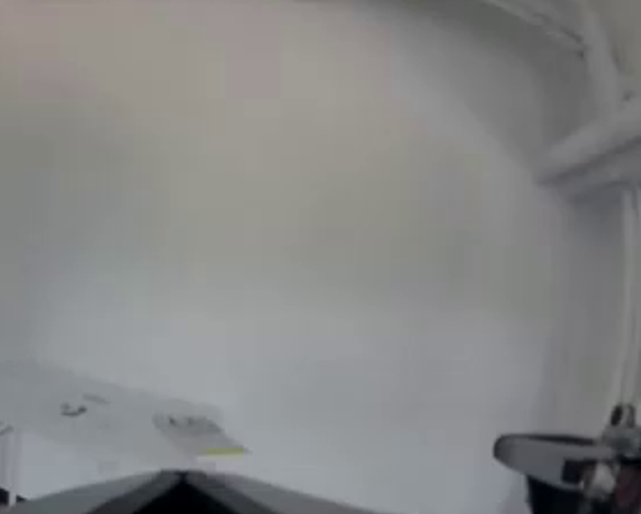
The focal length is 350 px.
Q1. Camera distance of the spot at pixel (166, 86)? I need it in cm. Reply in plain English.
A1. The spot at pixel (166, 86) lies at roughly 127.3 cm from the camera.

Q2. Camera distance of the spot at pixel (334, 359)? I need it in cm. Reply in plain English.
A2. The spot at pixel (334, 359) lies at roughly 122.0 cm from the camera.

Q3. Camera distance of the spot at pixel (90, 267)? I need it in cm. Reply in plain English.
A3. The spot at pixel (90, 267) lies at roughly 107.7 cm from the camera.

